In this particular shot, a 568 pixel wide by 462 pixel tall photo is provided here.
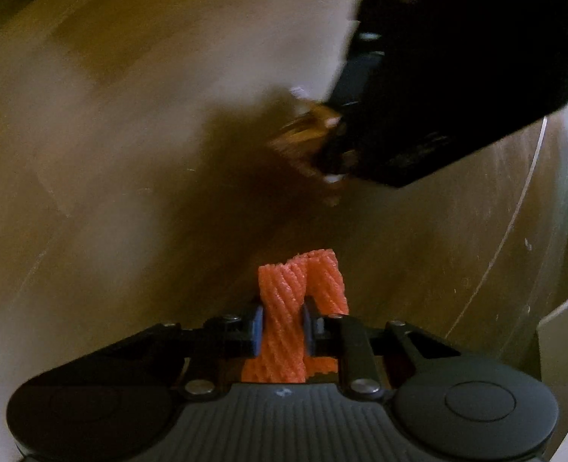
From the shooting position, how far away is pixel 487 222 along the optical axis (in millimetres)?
231

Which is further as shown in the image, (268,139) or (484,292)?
(484,292)

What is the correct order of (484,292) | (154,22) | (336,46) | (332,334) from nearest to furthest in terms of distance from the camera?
(332,334) < (154,22) < (336,46) < (484,292)

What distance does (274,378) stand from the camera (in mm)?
125

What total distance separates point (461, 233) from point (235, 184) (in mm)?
200

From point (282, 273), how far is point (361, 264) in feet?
0.234

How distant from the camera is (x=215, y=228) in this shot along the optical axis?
0.161 meters

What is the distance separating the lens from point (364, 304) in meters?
0.195

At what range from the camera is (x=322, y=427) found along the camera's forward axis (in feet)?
0.151

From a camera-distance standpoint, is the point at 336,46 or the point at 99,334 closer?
the point at 99,334

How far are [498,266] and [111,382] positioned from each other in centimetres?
34.0

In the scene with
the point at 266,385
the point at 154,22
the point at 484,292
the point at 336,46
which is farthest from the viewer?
the point at 484,292

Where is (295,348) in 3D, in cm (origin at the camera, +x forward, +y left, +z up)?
(13.1, -0.6, -5.8)

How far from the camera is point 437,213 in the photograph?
20.8cm

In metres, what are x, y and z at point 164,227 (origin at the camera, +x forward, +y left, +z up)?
(0.152, 0.069, 0.002)

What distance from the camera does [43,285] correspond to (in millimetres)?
130

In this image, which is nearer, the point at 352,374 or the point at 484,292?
the point at 352,374

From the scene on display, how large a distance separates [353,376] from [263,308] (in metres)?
0.079

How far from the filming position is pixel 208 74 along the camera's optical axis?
0.496 ft

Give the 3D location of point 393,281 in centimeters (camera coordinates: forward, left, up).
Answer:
(20.1, -8.3, -3.8)

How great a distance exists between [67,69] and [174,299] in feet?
0.563

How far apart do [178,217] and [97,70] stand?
0.377 ft

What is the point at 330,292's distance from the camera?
0.148 meters
